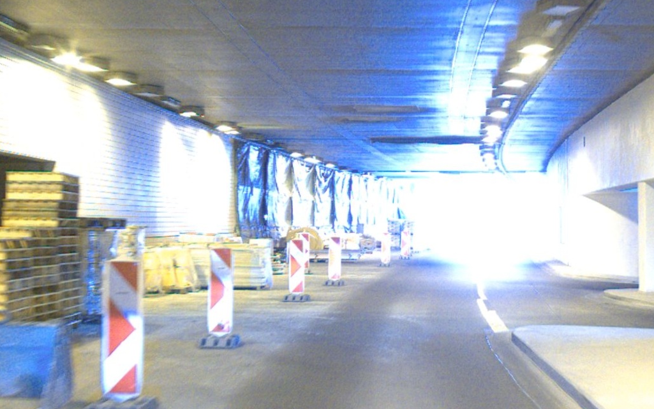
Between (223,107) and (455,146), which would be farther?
(455,146)

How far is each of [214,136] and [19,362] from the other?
24.9 metres

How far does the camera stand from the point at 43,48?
17.8m

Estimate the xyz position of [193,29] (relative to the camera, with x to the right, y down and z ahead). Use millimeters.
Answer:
(-2143, -2686, 16709)

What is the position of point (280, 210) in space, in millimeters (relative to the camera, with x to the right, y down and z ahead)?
(-2006, 225, 44622)

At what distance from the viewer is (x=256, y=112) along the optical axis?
2906 centimetres

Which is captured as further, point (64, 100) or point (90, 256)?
point (64, 100)

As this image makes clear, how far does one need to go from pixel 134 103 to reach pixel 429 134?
13.3m

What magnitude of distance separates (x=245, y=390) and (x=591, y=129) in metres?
22.5

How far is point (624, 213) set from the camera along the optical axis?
98.5ft

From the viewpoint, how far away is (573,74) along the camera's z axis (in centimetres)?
2092

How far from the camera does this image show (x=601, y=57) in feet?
61.6

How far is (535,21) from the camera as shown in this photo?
51.1 ft

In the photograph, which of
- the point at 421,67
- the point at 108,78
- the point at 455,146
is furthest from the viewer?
the point at 455,146

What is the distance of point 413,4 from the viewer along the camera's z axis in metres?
14.4

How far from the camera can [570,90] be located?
23.5 meters

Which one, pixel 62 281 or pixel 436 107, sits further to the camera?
pixel 436 107

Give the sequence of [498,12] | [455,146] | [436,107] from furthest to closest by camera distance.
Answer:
[455,146] → [436,107] → [498,12]

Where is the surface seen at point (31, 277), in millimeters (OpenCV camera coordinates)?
(-3629, 858, 12801)

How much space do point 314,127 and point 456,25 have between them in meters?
17.8

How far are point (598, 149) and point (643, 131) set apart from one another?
6.74m

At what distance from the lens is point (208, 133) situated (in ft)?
107

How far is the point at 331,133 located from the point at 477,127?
5.60 meters
